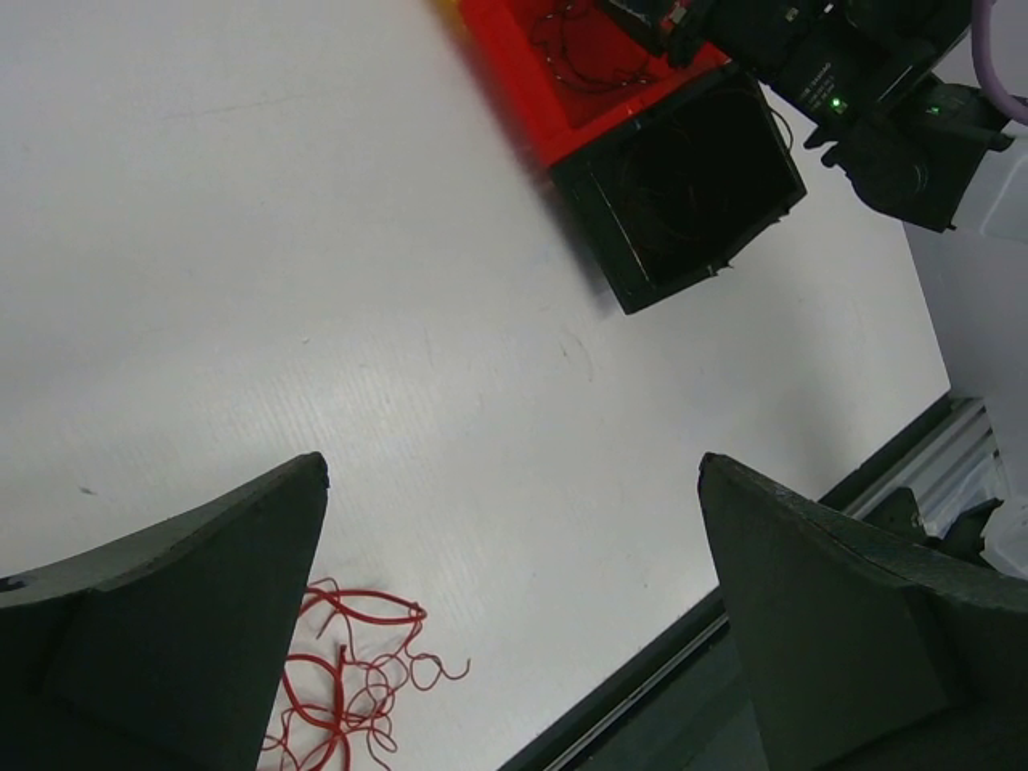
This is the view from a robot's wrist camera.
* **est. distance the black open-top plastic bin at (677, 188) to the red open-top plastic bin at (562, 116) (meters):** 0.14
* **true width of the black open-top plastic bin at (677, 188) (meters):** 0.12
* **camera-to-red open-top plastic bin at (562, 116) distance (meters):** 0.43
